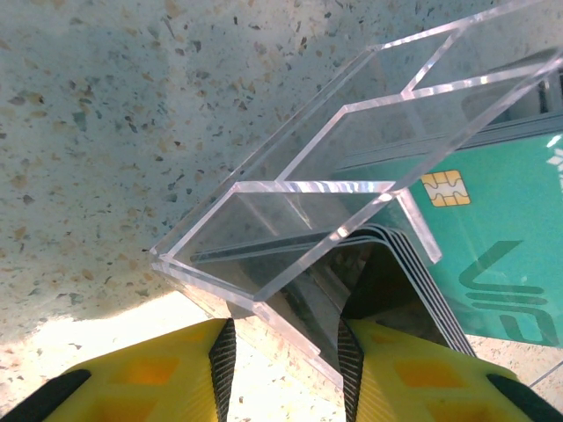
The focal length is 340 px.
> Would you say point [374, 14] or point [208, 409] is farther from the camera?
The more distant is point [374, 14].
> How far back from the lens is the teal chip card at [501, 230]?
Close to 80 mm.
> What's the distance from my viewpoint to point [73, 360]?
Estimated at 96 mm.
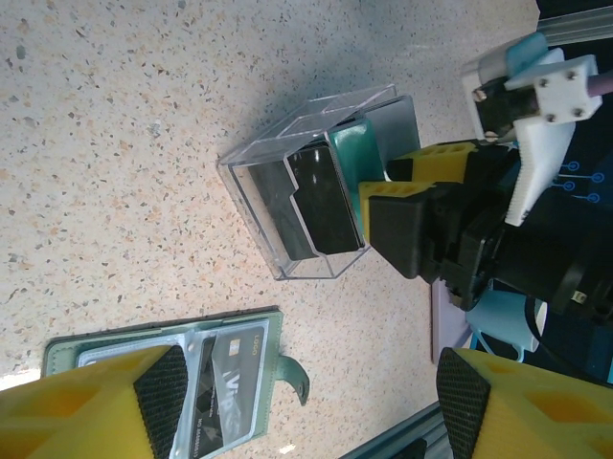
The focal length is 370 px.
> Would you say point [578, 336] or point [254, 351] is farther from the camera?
The more distant is point [578, 336].
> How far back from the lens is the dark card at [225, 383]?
Close to 257 mm.
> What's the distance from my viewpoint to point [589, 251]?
Estimated at 169 mm.
